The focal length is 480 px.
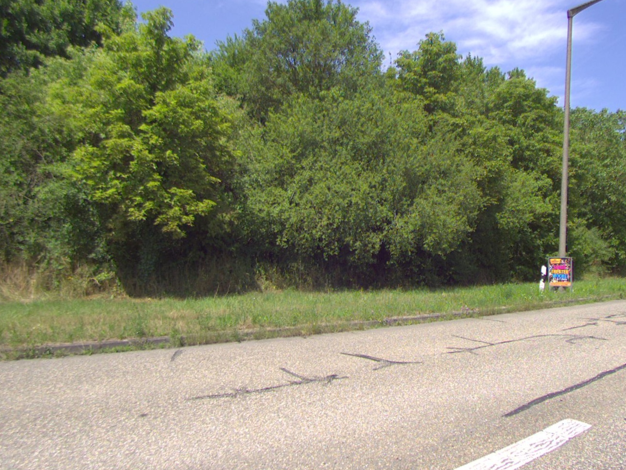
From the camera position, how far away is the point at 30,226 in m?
12.7

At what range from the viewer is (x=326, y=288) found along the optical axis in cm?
1623

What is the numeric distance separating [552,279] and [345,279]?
670 centimetres

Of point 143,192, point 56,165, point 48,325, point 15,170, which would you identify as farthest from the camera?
point 15,170

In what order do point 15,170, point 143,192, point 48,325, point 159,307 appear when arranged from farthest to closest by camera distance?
point 15,170, point 143,192, point 159,307, point 48,325

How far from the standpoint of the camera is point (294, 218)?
13602mm

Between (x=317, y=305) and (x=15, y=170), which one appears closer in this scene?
(x=317, y=305)

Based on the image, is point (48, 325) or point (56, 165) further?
point (56, 165)

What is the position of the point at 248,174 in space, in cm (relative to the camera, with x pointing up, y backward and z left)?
(199, -1647, 217)

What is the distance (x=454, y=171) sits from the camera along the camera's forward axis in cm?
1541

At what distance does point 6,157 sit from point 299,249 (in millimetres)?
9184

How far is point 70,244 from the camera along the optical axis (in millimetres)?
13102

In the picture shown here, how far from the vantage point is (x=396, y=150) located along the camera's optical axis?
1488 centimetres

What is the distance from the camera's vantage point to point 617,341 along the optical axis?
791 centimetres

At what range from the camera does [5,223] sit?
12.6 meters

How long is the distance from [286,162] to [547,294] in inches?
342

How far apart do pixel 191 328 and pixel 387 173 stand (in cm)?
913

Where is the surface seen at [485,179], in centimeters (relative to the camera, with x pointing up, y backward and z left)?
(198, -1775, -639)

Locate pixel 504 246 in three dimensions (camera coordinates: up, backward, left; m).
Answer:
(-0.48, -21.23, -8.53)

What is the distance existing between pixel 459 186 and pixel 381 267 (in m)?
4.68

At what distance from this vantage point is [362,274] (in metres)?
17.4

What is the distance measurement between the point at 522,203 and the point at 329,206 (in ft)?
29.7

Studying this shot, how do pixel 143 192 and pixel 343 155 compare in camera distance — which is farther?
pixel 343 155
